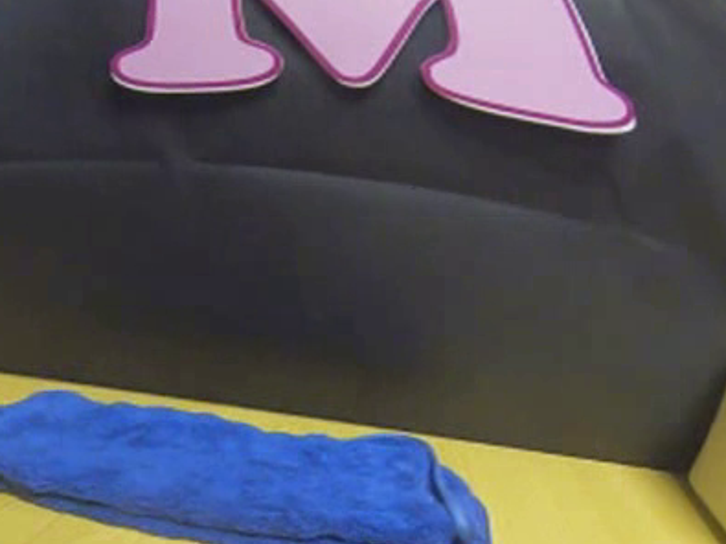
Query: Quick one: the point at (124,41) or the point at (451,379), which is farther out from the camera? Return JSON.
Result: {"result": "point at (451,379)"}
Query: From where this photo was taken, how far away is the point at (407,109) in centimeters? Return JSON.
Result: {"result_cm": 42.0}
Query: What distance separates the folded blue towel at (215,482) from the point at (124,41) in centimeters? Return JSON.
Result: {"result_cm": 36.8}
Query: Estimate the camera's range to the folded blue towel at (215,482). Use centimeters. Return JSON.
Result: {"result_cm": 31.5}
